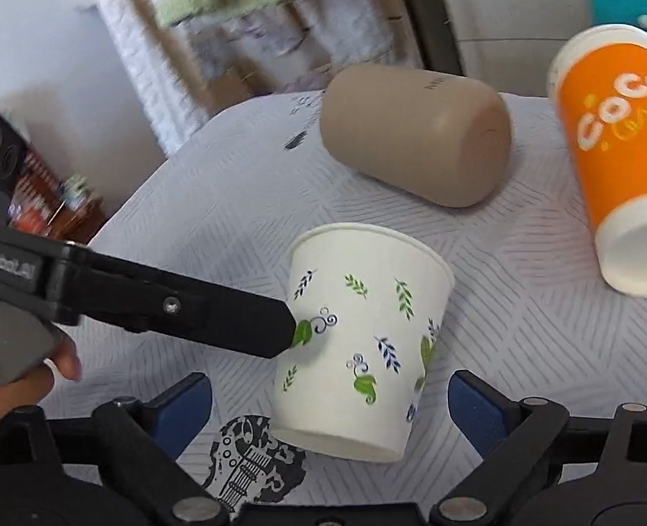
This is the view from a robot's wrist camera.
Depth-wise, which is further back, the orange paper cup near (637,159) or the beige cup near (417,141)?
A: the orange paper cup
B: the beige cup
B: the beige cup
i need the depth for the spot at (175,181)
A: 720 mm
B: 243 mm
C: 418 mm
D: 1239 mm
C: 418 mm
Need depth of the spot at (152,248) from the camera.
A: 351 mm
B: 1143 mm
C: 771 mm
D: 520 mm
A: 351 mm
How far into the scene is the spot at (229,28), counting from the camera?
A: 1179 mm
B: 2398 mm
A: 1179 mm
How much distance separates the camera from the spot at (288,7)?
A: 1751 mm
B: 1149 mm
B: 1149 mm
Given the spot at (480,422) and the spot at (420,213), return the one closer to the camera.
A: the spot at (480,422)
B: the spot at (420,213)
A: the spot at (480,422)
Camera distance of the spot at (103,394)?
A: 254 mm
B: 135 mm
A: 254 mm
